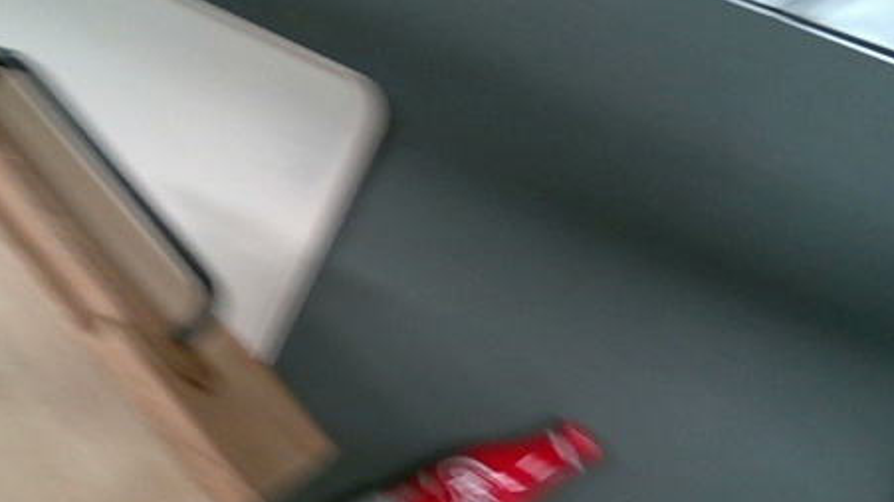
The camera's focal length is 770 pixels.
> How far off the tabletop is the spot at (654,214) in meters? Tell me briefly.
It's 0.000m up.
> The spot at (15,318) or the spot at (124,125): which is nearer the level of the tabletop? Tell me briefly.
The spot at (124,125) is lower.
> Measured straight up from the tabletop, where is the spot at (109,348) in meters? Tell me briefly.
It's 0.350m up.
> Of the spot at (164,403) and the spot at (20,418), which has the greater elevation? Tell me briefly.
It's the spot at (164,403).
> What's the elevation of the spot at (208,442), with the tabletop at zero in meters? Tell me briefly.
It's 0.348m up.
